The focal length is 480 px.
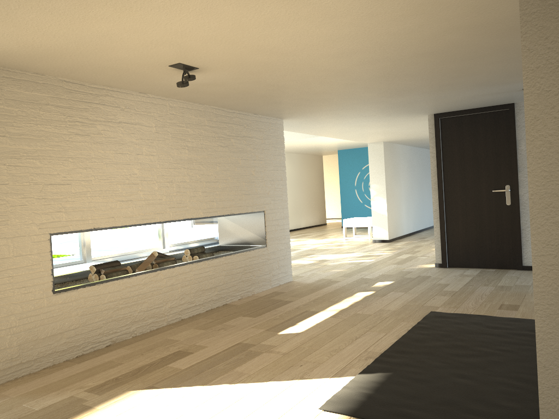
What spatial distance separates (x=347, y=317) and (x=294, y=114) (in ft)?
8.14

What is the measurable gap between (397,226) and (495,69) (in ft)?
20.1

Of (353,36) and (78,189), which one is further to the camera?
(78,189)

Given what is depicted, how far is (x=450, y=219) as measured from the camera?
20.0 ft

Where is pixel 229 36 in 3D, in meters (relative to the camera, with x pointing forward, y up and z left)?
(2.70, 0.93, 0.28)

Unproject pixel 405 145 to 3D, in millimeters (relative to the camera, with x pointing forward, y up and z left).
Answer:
(10460, 1251, -2731)

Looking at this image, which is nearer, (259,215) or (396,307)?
(396,307)

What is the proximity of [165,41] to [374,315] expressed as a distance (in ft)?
8.79

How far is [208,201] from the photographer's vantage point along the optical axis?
15.2 feet

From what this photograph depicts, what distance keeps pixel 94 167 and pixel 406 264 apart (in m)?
4.44

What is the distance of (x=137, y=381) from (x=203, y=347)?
0.65 meters

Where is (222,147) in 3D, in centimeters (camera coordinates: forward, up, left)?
(483, 56, 57)

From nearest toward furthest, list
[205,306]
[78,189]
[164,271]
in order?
[78,189]
[164,271]
[205,306]

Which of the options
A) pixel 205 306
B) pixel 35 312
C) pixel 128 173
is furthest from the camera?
pixel 205 306

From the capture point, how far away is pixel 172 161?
423 centimetres

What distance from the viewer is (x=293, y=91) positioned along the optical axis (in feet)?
14.0

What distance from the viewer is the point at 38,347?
10.4 ft

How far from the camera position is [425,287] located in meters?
5.01

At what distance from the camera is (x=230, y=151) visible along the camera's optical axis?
4.94 metres

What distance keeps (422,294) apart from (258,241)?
73.2 inches

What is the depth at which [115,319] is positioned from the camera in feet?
12.0

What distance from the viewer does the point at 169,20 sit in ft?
7.92

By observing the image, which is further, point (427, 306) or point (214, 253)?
point (214, 253)
